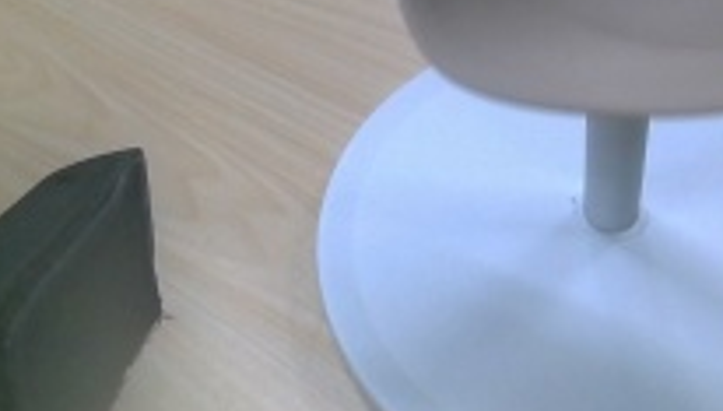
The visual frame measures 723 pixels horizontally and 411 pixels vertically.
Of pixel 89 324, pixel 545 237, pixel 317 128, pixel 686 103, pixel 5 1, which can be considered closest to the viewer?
pixel 89 324

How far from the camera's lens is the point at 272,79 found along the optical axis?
13.95 inches

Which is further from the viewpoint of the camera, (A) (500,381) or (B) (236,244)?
(B) (236,244)

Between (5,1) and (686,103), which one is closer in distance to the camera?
(686,103)

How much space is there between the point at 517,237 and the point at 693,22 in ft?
0.416

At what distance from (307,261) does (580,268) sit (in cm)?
9.7

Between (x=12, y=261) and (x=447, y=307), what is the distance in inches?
7.45

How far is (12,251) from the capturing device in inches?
2.91

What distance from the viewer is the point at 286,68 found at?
35.8 centimetres

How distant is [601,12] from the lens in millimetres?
149

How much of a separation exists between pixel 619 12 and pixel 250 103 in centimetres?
22.2

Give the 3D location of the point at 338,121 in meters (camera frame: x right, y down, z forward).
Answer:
(-0.009, -0.037, 0.328)

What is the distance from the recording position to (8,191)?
33.6 centimetres

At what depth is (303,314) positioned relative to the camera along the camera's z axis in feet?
0.880

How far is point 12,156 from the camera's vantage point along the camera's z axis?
0.351 meters

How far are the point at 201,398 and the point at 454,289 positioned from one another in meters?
0.090

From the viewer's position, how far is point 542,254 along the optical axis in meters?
0.256

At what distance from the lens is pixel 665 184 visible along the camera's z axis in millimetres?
265

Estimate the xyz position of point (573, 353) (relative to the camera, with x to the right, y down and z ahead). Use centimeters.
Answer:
(6.4, 4.4, 23.2)

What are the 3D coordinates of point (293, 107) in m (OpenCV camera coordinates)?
(-0.030, -0.044, 0.340)

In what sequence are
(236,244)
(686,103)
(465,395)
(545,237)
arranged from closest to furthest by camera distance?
(686,103)
(465,395)
(545,237)
(236,244)

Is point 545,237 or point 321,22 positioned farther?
point 321,22

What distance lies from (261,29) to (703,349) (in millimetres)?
254
